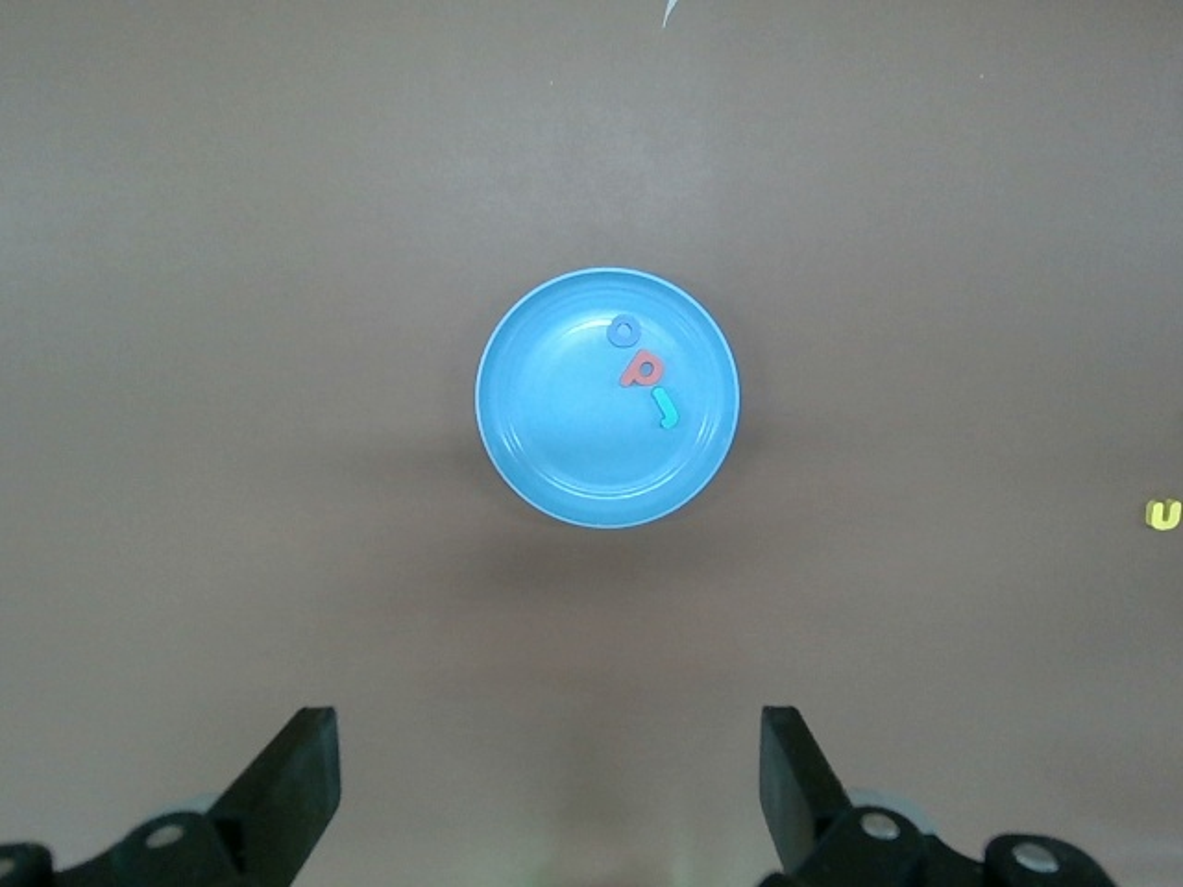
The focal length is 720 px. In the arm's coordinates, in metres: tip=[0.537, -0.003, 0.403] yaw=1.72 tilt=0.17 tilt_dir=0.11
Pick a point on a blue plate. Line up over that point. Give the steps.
Blue plate: at (605, 377)
Where the gripper would land: (587, 401)
Error right in the picture ≈ 0.014 m
Error up in the picture ≈ 0.017 m
Picture right, in the arm's axes = (cos(yaw), sin(yaw)) = (cos(1.72), sin(1.72)) = (-0.149, 0.989)
Picture up, in the arm's axes = (-sin(yaw), cos(yaw)) = (-0.989, -0.149)
Move = error right * picture right + error up * picture up = 0.014 * (-0.149, 0.989) + 0.017 * (-0.989, -0.149) = (-0.019, 0.011) m
Target = tip + move = (0.537, -0.003) + (-0.019, 0.011) = (0.518, 0.008) m
Distance to move = sqrt((-0.019)^2 + 0.011^2) = 0.022 m
Lined up already (within 0.02 m)? 0.022 >= 0.02, so no
